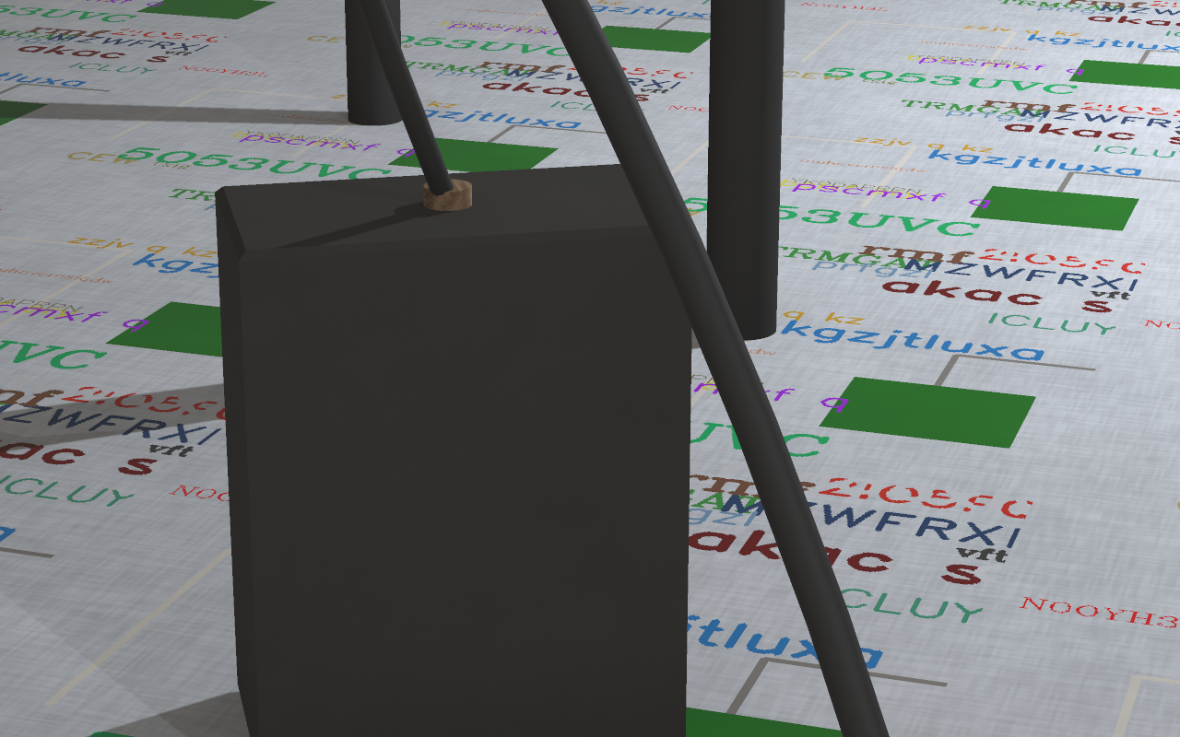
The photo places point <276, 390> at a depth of 65.4 centimetres.
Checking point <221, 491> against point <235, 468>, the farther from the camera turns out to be point <221, 491>.
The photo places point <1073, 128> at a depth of 135.5 centimetres.
